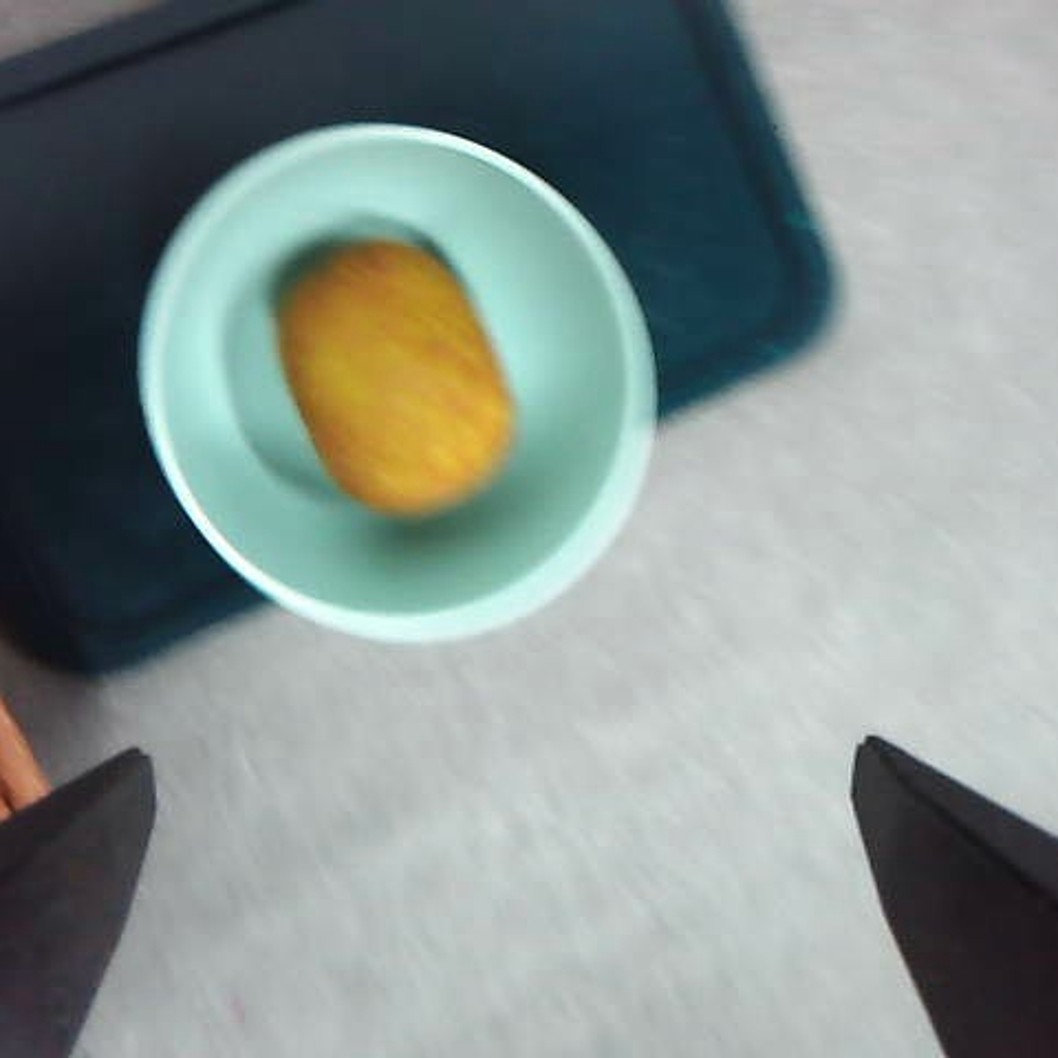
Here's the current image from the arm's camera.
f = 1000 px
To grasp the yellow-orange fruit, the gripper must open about 53 mm.
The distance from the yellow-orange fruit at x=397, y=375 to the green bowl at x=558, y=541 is 60 mm.
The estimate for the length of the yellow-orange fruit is 75 mm.
